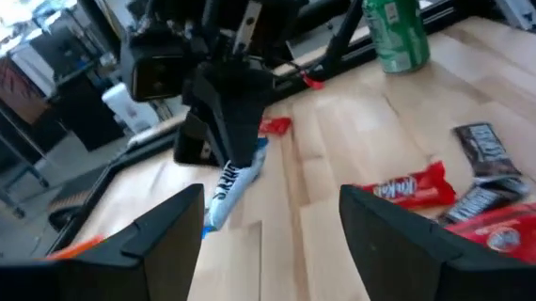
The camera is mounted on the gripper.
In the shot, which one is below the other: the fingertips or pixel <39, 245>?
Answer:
Pixel <39, 245>
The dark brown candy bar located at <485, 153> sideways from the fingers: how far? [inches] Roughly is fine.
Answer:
Right: 8 in
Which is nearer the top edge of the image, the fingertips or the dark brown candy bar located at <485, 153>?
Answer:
The dark brown candy bar located at <485, 153>
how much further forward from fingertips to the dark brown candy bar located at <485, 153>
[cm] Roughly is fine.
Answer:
~14 cm
